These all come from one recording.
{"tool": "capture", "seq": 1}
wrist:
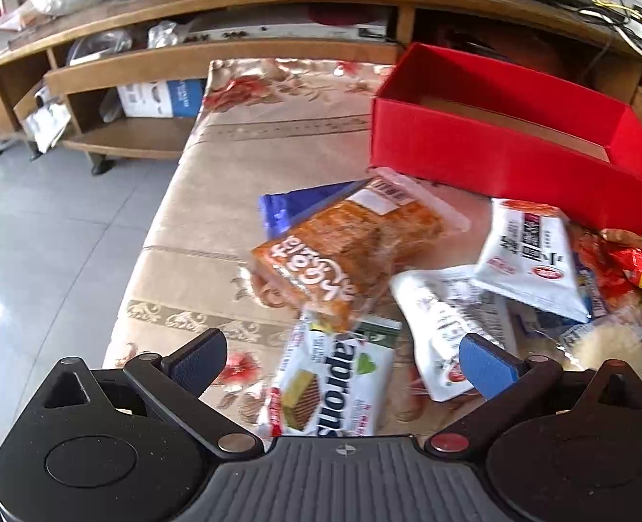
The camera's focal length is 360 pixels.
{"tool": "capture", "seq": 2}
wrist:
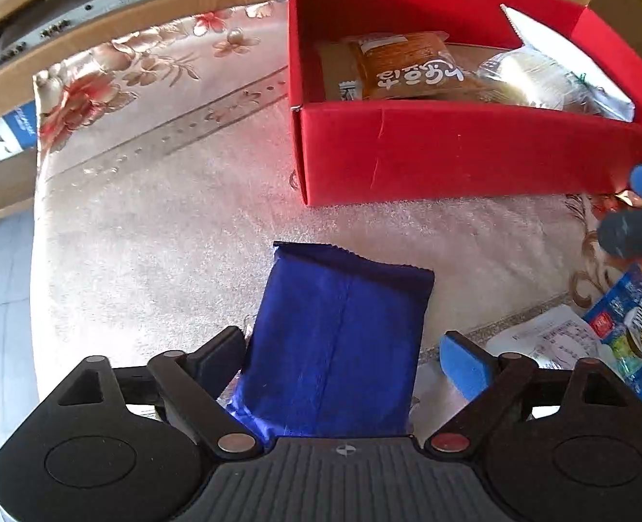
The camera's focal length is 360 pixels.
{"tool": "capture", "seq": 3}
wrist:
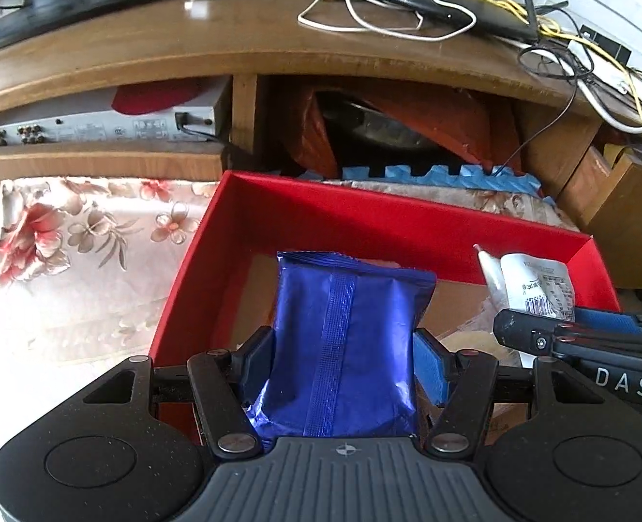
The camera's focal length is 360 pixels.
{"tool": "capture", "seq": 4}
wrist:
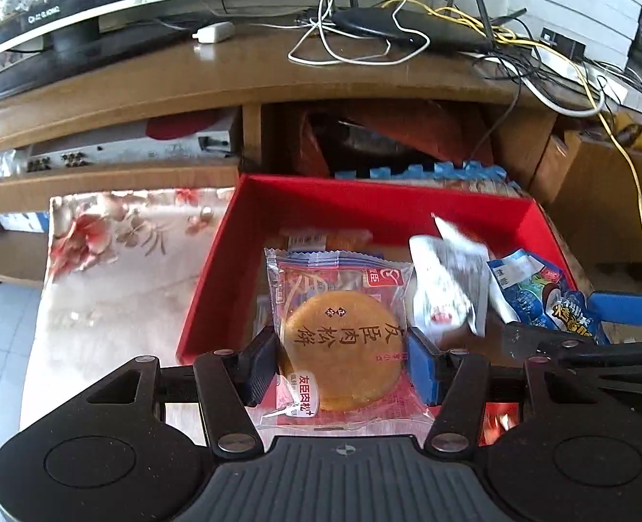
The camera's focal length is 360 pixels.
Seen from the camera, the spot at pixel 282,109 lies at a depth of 420 millimetres.
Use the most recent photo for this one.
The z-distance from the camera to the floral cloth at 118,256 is 331 millimetres.
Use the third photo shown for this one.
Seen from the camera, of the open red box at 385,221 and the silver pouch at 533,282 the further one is the open red box.
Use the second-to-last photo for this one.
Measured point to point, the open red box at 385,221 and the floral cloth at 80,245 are 246 millimetres apart.
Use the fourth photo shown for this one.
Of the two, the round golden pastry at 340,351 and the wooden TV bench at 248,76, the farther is the wooden TV bench.
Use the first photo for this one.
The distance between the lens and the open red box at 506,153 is 238 millimetres.
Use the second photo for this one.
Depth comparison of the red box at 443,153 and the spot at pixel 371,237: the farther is the spot at pixel 371,237.
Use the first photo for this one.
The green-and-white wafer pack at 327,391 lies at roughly 178 millimetres from the camera.
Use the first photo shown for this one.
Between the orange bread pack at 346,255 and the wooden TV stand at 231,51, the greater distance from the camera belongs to the wooden TV stand.
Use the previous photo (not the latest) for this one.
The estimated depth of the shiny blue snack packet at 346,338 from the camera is 143 millimetres.
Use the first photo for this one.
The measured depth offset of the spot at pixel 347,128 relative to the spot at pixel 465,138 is 103 millimetres.
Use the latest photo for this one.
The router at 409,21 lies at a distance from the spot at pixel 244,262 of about 417 millimetres.
